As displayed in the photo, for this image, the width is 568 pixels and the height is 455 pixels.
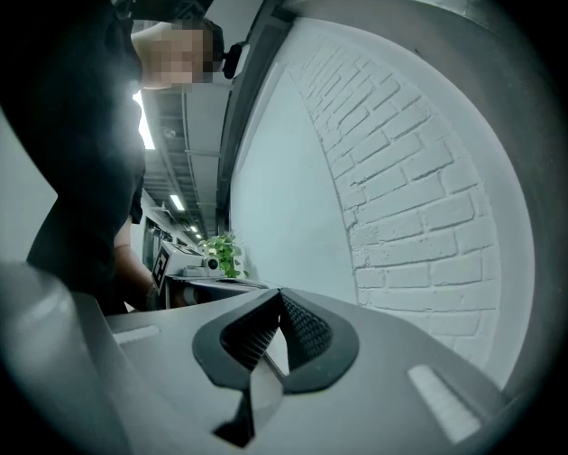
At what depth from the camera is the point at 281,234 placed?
828 mm

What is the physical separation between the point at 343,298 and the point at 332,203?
1.138 ft

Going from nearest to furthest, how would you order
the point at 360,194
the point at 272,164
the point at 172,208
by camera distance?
the point at 360,194 → the point at 272,164 → the point at 172,208

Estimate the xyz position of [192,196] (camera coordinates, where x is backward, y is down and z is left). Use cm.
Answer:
(-326.0, -84.2, 248.8)

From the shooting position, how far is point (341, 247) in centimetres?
45.0

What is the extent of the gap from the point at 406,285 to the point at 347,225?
247 millimetres

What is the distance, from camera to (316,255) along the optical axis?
566mm

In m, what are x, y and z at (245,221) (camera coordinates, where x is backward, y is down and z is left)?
(-1.655, -0.072, 0.476)

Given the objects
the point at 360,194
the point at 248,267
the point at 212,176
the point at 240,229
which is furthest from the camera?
the point at 212,176

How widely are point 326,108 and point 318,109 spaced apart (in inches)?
2.26

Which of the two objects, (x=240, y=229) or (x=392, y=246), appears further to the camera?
(x=240, y=229)

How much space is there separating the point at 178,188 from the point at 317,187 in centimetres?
357.6

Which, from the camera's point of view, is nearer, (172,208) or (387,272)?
(387,272)

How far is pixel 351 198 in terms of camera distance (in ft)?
1.340

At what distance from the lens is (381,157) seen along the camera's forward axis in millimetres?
303

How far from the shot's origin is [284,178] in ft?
2.562

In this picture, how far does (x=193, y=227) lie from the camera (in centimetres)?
475.9

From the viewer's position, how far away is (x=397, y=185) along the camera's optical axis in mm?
278

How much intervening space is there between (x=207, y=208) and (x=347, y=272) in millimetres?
4131

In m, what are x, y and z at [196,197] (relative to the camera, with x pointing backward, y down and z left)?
(-3.132, -0.777, 2.273)

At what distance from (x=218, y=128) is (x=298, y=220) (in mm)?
1808

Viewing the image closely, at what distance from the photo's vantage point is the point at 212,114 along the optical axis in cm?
126.5

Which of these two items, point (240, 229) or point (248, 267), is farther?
point (240, 229)
